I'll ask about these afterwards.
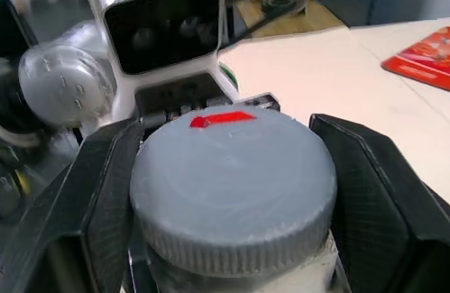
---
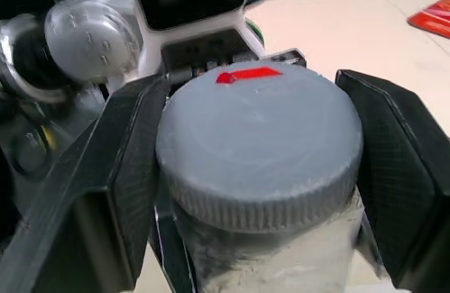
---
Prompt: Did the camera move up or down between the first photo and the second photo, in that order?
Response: down

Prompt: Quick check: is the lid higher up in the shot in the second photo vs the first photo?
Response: yes

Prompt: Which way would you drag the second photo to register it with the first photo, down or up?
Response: down

